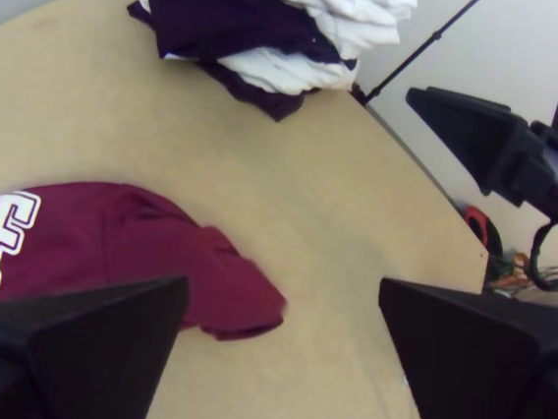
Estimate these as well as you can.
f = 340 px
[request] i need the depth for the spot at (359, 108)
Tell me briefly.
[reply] Maybe 50.7 cm.
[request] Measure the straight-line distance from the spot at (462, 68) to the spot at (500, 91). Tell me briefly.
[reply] 20.9 cm
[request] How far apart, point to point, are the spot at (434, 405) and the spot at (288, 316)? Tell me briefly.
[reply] Somewhere around 25.3 cm.
